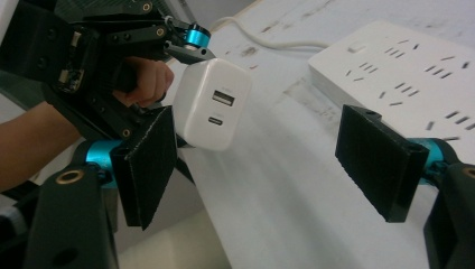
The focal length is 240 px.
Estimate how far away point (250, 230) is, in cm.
19.1
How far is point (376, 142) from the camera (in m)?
0.086
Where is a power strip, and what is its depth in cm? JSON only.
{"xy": [394, 71], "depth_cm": 19.4}
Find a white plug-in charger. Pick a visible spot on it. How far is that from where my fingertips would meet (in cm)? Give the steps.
Where the fingertips would meet: pixel (256, 153), depth ~ 11.2 cm
White plug-in charger: pixel (213, 90), depth ~ 12.5 cm
Ahead = object depth - fingertip depth = 12.5 - 11.2 = 1.3 cm
Right of the fingertips ~ -2.1 cm
Down from the fingertips ~ -3.1 cm
Total distance = sqrt(ahead**2 + right**2 + down**2) = sqrt(1.3**2 + (-2.1)**2 + (-3.1)**2) = 4.0 cm
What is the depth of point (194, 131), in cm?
12.6
